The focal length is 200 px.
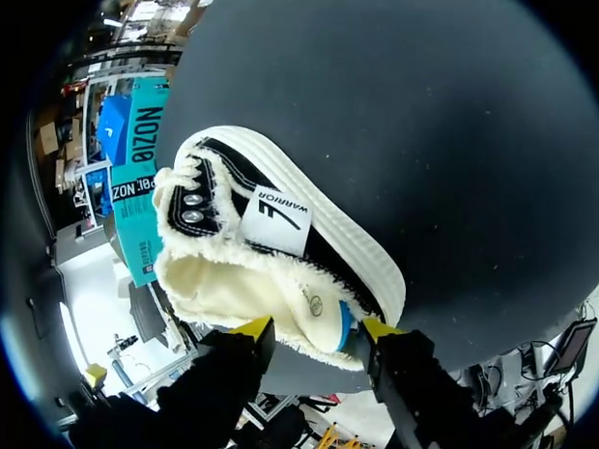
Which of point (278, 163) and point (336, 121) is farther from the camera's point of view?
point (278, 163)

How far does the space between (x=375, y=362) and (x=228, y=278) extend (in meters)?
0.108

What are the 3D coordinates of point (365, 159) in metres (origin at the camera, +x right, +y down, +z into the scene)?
(0.041, -0.042, 0.120)

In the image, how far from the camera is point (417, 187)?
0.337 feet

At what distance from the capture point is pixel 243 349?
0.218 ft

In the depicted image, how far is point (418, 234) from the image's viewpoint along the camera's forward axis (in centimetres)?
10.8

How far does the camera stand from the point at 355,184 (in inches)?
5.05

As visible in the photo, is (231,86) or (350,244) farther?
(231,86)

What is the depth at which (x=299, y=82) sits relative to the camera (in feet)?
0.439

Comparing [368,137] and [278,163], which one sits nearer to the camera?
[368,137]

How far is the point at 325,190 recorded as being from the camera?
14.4 centimetres

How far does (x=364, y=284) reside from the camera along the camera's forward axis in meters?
0.100

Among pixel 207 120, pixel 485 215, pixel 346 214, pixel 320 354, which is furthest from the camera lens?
pixel 207 120

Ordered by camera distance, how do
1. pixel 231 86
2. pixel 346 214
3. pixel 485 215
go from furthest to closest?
pixel 231 86
pixel 346 214
pixel 485 215

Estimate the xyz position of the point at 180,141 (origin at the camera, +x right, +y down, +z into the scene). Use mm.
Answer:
(-222, -157, 308)

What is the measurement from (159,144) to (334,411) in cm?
272.9

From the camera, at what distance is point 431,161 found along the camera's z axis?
0.307 ft

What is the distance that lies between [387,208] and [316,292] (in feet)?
0.221

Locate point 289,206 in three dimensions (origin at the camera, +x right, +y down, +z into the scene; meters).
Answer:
(-0.006, -0.010, 0.114)

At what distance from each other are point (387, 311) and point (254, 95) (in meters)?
0.210

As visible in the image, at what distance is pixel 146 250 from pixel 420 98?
62.1 cm

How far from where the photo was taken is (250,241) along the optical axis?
0.095 meters

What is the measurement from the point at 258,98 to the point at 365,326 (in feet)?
0.659
